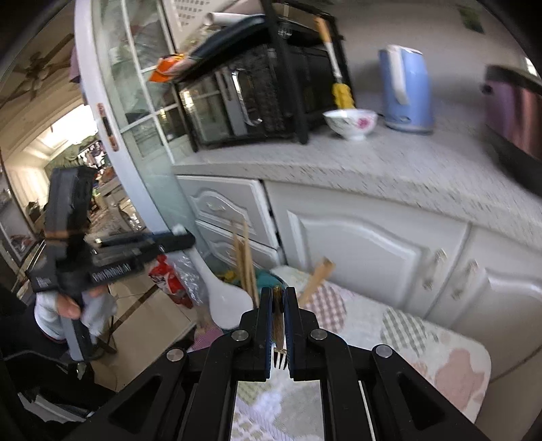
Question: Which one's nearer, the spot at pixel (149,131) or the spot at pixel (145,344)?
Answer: spot at pixel (149,131)

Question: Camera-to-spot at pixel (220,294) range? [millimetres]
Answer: 237

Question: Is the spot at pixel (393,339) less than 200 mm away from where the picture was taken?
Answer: no

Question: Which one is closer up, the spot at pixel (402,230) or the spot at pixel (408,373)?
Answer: spot at pixel (408,373)

